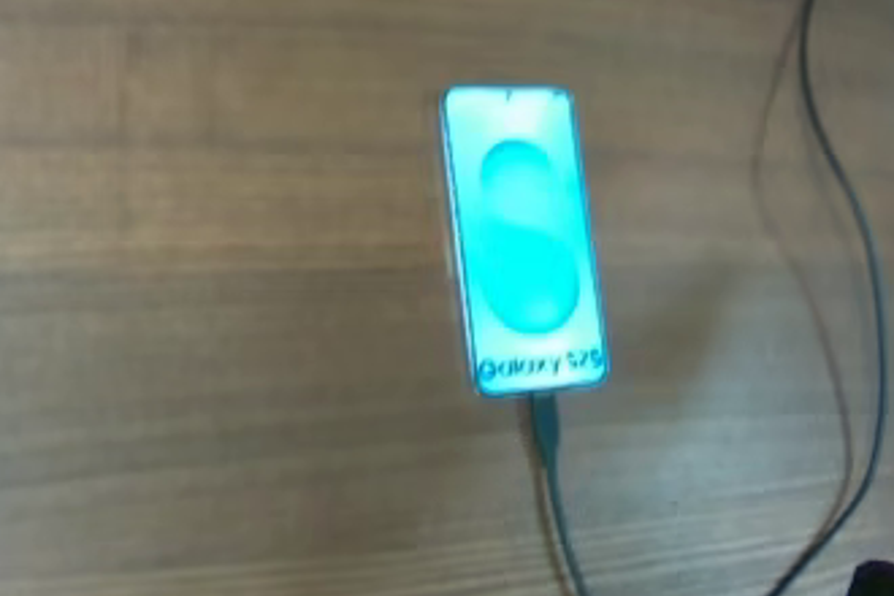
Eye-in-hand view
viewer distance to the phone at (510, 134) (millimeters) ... 421
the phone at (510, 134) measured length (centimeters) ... 14.7
